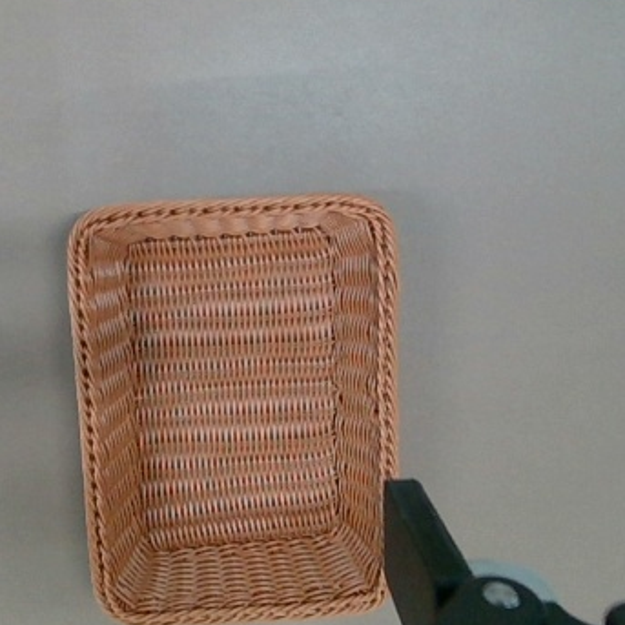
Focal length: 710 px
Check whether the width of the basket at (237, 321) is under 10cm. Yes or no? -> no
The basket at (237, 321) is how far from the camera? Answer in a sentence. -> Looking through the camera, the basket at (237, 321) is about 58.0cm away.
